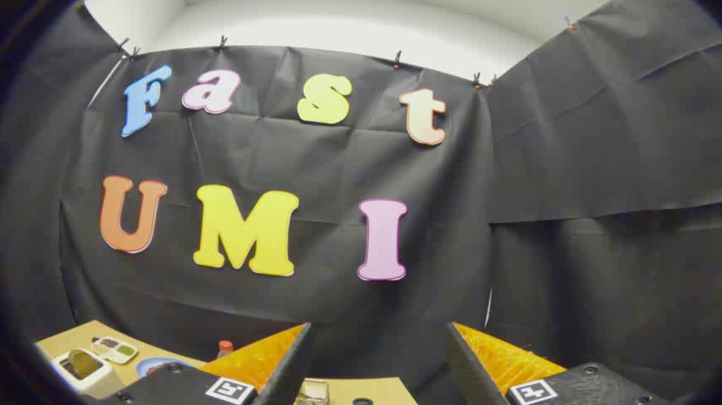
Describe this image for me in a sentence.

A wide-angle gripper view shows colorful letters spelling "Fast UMI" on a black backdrop, with a light wood tabletop holding a few items below and two orange-and-black gripper fingers in front.

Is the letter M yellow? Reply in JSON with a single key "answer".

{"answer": "yes"}

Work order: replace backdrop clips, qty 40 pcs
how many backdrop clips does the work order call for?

The work order calls for 40 pcs.

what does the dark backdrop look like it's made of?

Black fabric or thin sheeting

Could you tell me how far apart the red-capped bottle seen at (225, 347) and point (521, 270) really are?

about 87.8 cm

